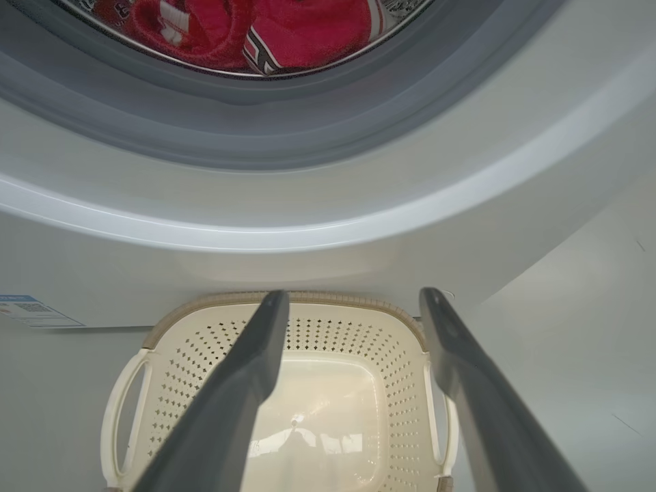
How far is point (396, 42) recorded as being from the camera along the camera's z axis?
0.571ft

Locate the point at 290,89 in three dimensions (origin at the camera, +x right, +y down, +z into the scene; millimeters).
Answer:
(-22, -91, 200)

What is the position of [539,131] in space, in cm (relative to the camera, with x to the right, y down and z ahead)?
(13.0, -7.1, 19.7)

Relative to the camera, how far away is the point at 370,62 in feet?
0.602

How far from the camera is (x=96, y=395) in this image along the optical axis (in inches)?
14.14

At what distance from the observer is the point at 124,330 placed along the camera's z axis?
395 millimetres

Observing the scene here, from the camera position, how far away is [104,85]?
7.62 inches

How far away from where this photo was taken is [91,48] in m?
0.176

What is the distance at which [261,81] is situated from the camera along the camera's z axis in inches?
7.74

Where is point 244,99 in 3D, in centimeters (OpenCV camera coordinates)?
(-5.0, -8.8, 20.6)

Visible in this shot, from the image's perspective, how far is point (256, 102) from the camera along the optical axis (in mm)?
208

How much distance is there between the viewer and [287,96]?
0.671ft

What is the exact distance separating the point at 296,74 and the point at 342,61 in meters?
0.028
